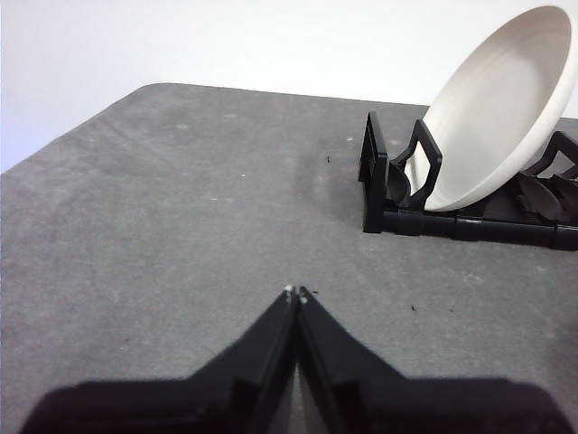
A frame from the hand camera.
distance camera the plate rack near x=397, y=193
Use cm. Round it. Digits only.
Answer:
41
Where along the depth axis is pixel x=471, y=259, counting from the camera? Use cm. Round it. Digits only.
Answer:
36
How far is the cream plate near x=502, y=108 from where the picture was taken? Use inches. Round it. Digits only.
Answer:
15
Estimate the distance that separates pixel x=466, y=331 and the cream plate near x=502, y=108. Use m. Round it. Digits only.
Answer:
0.22
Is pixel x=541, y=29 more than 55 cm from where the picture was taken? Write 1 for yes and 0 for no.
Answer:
0
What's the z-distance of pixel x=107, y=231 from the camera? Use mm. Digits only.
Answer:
357
